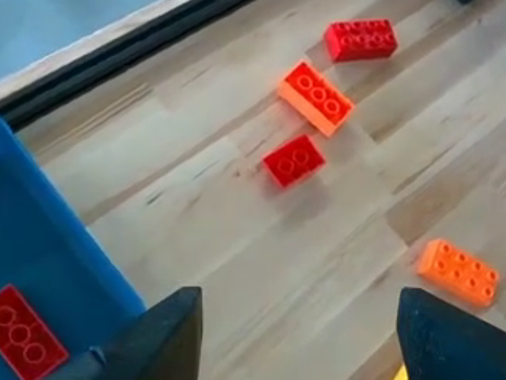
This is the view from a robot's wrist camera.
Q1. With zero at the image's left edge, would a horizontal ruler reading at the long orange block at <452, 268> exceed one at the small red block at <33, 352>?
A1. Yes.

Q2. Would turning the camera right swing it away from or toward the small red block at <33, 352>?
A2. Away from.

